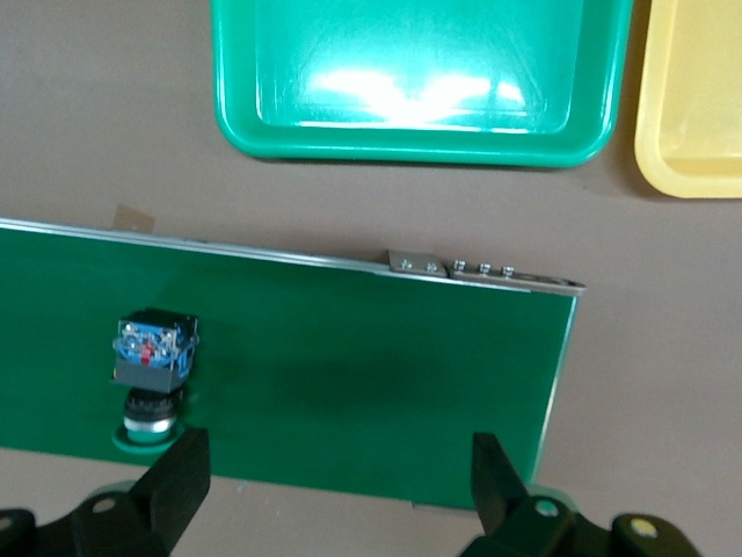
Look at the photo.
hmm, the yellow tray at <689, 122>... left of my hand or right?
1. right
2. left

1. right

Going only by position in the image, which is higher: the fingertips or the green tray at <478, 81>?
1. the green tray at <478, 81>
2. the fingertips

1. the green tray at <478, 81>

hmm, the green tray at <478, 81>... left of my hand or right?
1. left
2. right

2. right

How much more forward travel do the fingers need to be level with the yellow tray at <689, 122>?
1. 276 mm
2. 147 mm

2. 147 mm

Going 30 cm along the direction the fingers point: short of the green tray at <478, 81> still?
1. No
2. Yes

1. No

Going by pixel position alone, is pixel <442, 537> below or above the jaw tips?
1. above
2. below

2. below

